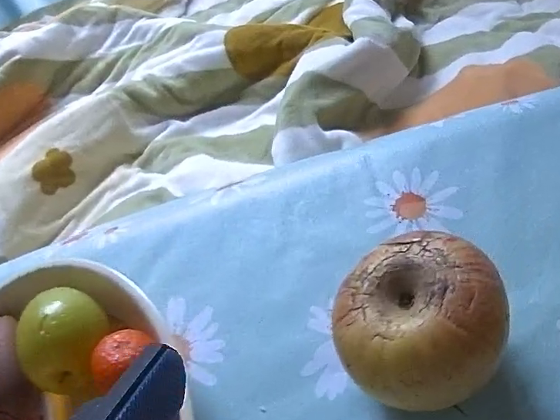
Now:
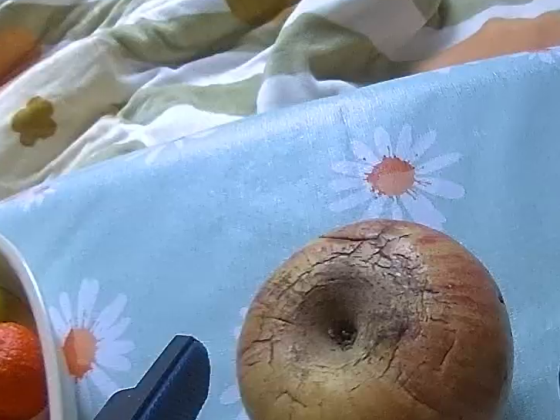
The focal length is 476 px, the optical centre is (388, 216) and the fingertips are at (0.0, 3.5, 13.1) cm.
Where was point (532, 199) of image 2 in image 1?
[512, 214]
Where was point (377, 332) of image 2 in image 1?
[430, 292]
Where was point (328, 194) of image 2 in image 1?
[365, 221]
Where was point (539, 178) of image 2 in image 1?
[515, 200]
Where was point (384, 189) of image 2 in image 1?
[406, 216]
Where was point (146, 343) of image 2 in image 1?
[236, 340]
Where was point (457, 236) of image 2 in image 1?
[467, 238]
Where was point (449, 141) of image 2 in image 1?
[448, 178]
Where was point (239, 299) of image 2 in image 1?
[308, 299]
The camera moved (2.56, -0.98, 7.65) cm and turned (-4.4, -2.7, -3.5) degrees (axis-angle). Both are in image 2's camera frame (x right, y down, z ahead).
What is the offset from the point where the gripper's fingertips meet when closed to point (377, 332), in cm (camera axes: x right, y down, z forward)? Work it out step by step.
Match in image 1: (430, 292)
Lens distortion: small
Without the rotation = (430, 292) rotated by (4.4, 2.7, 3.5) degrees = (449, 258)
Disparity in y = 258 − 332 = -74 px
Pixels from centre = 258 − 216 = 42 px
Depth = (focal length × move down − pixels from centre × move ahead) ÷ disparity = (476 × (-0.98) − 42 × 7.65) ÷ (-74) = (-466.48 − 321.3) ÷ (-74) = -787.78 ÷ (-74) = 10.6 cm
Right of the camera = (x − centre x) × depth ÷ focal length = (377 − 388) × 10.6 ÷ 476 = -0.2 cm
Down from the camera = (y − centre y) × depth ÷ focal length = (332 − 216) × 10.6 ÷ 476 = 2.6 cm
From the fingertips = (right, down, depth) − fingertips = (-0.2, 2.6, 10.6) − (0.0, 3.5, 13.1) = (-0.2, -0.9, -2.5) cm
Would the fingertips close on that exact spot? maybe
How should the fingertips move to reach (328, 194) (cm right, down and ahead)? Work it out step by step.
Match in image 1: (365, 221)
Lens distortion: small
Without the rotation = (365, 221) rotated by (4.4, 2.7, 3.5) degrees = (388, 184)
Disparity in x = 388 − 328 = 60 px
Pixels from centre = 388 − 388 = 0 px
Depth = (focal length × move right − pixels from centre × move ahead) ÷ disparity = (476 × 2.56 − 0 × 7.65) ÷ 60 = (1218.56 − 0) ÷ 60 = 1218.56 ÷ 60 = 20.3 cm
Right of the camera = (x − centre x) × depth ÷ focal length = (328 − 388) × 20.3 ÷ 476 = -2.6 cm
Down from the camera = (y − centre y) × depth ÷ focal length = (194 − 216) × 20.3 ÷ 476 = -0.9 cm
From the fingertips = (right, down, depth) − fingertips = (-2.6, -0.9, 20.3) − (0.0, 3.5, 13.1) = (-2.6, -4.4, 7.2) cm
Would the fingertips close on that exact spot? no
